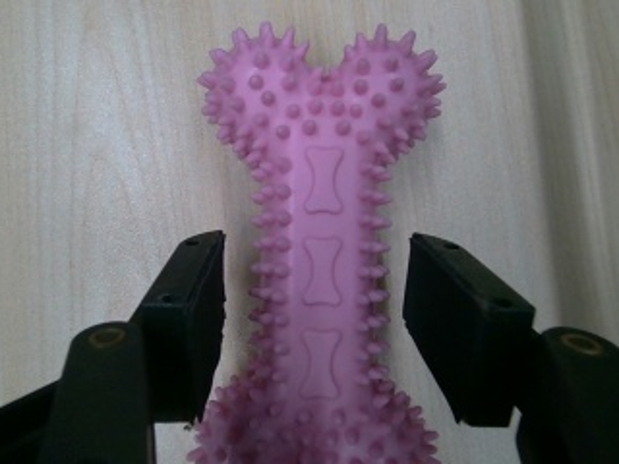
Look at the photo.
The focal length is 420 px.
Would you say the spot at <538, 360> lies more than 100 mm from where the camera is? Format: JSON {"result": false}
depth check: the spot at <287, 329> beyond the spot at <333, 22>? Format: JSON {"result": false}
Can you measure the spot at <529, 410> to the spot at <8, 391>? (Unit: mm) Format: JSON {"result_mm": 133}
How far is the spot at <130, 80> from me, looking through this camera? (Unit: mm) Format: JSON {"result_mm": 121}
